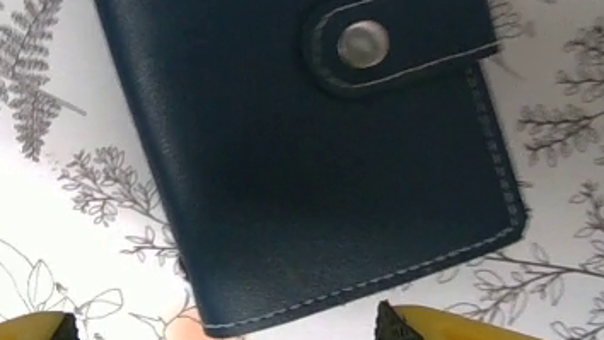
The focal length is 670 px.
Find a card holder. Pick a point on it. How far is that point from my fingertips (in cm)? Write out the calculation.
Where the fingertips would meet: at (230, 339), depth ~ 9.3 cm
Card holder: at (297, 33), depth ~ 14.3 cm
Forward = object depth - fingertip depth = 14.3 - 9.3 = 5.0 cm
Right of the fingertips ~ 1.5 cm
Down from the fingertips ~ -4.7 cm
Distance = sqrt(forward**2 + right**2 + down**2) = sqrt(5.0**2 + 1.5**2 + (-4.7)**2) = 7.0 cm
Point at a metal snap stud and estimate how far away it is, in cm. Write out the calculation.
Location: (362, 43)
Opposite edges: (338, 44), (388, 44)
Apparent size = 388 - 338 = 50 px
Actual size ~ 1.1 cm
Distance from the camera = focal length * actual size / apparent size = 670 * 1.1 / 50 = 14.7 cm
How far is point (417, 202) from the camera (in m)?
0.145
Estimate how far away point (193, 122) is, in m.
0.144
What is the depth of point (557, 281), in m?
0.159
